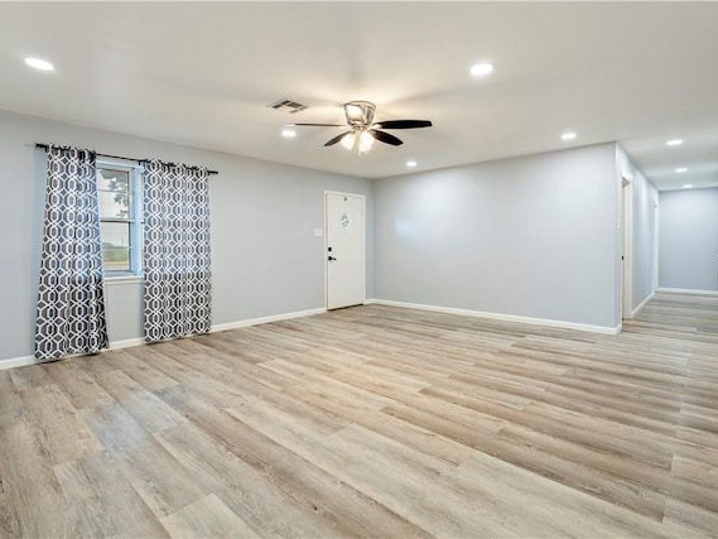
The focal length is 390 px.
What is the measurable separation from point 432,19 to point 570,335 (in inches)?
172

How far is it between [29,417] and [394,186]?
635cm

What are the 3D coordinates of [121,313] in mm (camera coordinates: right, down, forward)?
(-2867, 535, 4737)

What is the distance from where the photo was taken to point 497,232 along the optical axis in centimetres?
617

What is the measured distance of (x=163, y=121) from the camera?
14.0 ft

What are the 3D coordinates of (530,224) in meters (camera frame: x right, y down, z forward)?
(2.61, -0.69, 5.81)

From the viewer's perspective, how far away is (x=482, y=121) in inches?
165

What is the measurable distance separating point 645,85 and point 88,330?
19.7ft

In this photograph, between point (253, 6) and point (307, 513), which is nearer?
point (307, 513)

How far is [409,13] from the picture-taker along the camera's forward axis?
7.36ft

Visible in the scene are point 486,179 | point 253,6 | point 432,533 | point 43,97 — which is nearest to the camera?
point 432,533

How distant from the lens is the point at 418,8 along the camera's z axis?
2.19 metres

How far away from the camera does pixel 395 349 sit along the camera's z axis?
4597 mm

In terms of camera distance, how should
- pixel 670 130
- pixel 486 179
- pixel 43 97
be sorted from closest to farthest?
pixel 43 97 < pixel 670 130 < pixel 486 179

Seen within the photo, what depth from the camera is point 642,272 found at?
7314mm

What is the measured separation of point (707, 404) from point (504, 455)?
6.28ft

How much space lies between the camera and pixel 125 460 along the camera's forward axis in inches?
89.2

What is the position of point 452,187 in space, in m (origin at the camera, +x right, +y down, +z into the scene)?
(1.65, -1.44, 6.75)

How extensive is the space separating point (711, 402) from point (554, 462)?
1797 mm

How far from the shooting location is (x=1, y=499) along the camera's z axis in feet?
6.32

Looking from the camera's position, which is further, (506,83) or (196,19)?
(506,83)

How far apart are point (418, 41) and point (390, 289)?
18.6ft

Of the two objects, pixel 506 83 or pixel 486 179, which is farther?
pixel 486 179
